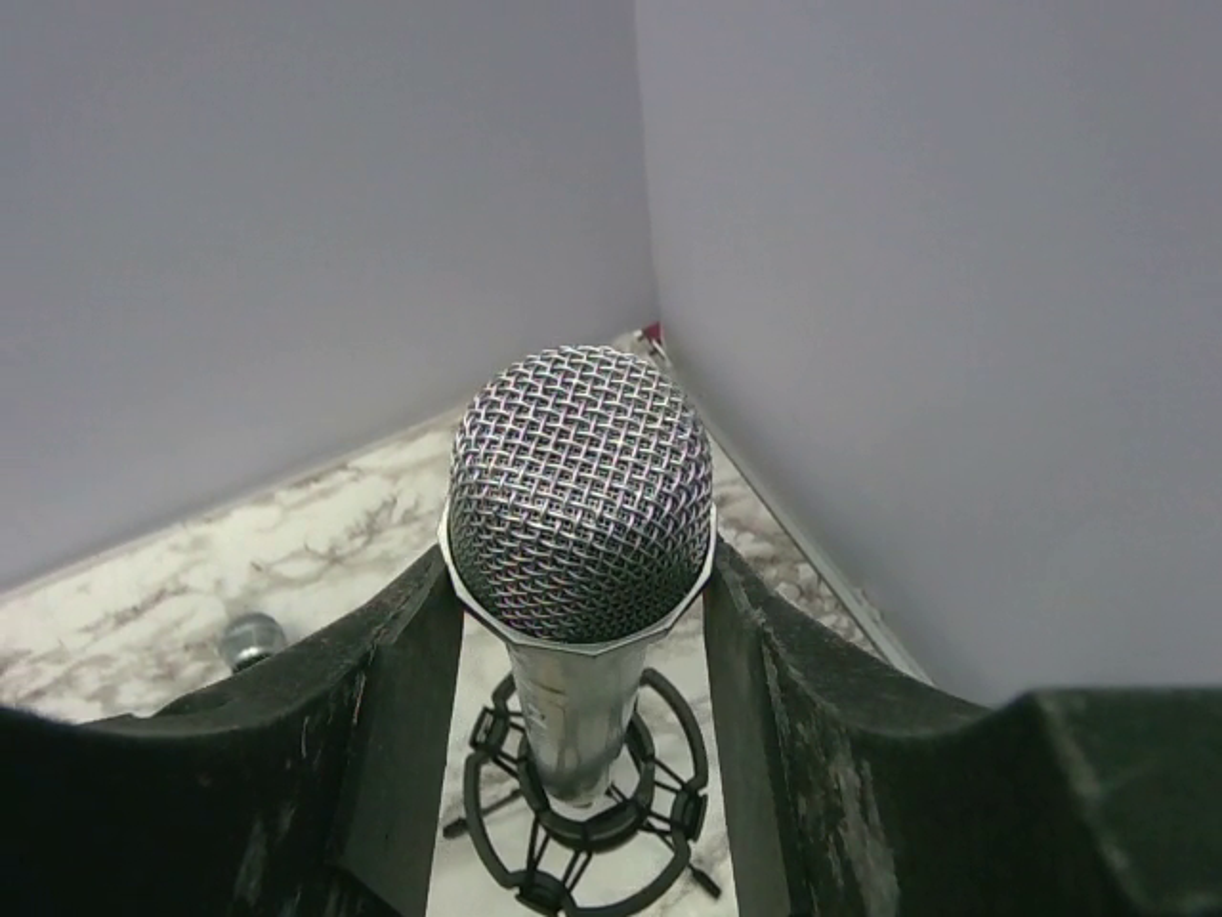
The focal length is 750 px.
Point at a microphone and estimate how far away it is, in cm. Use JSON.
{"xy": [579, 516], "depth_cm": 11.0}
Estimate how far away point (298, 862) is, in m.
0.067
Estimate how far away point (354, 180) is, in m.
0.614
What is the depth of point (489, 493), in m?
0.112
